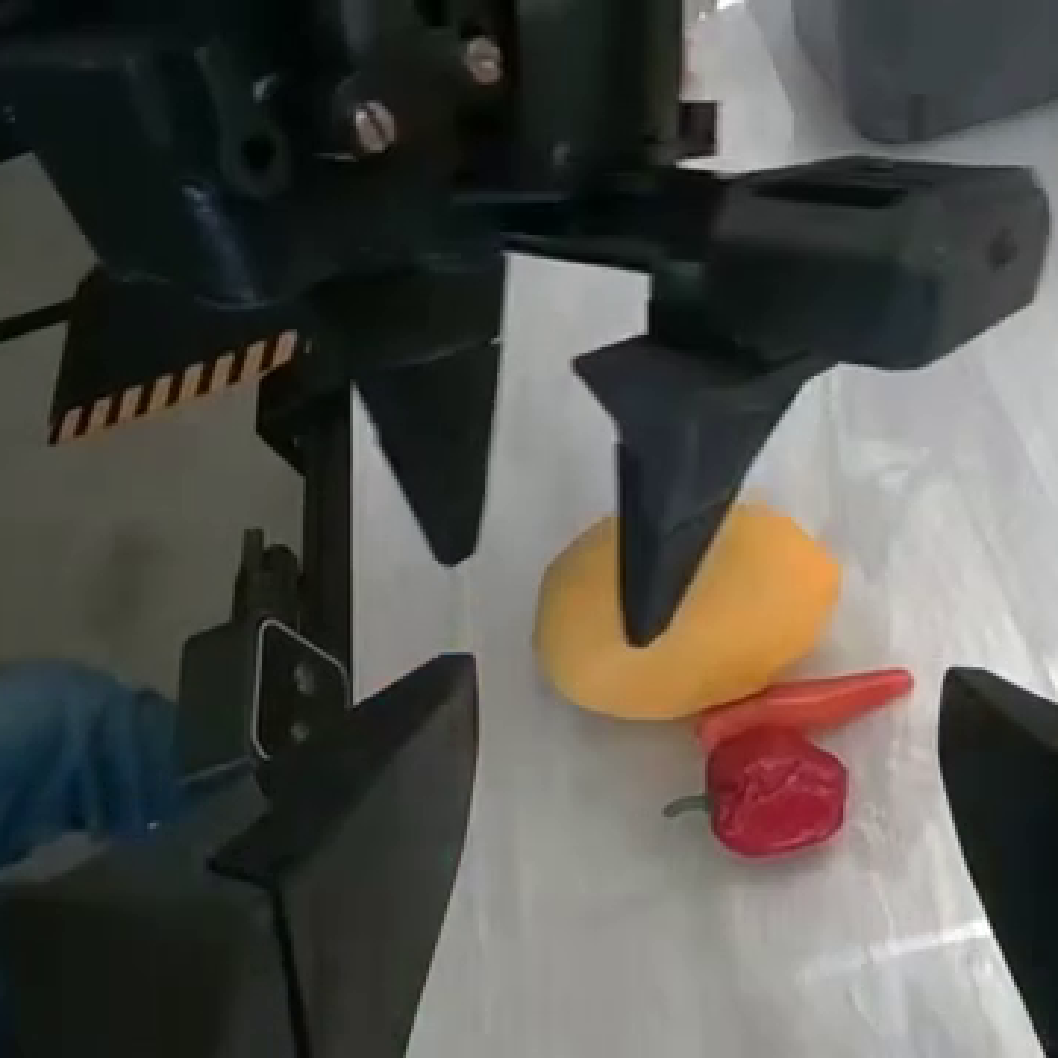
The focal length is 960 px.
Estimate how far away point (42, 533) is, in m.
1.616
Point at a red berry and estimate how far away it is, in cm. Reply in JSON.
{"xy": [774, 794], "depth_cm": 22.8}
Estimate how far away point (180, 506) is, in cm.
156.2
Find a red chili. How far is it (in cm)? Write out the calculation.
Position in the image: (818, 706)
Edge pixels: (697, 725), (911, 687)
Apparent size = √((911 - 697)² + (725 - 687)²) = 217 px
Real size ≈ 5.8 cm
Depth = focal length · real size / apparent size = 960 · 5.8 / 217 = 25.7 cm
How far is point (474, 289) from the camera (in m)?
0.228
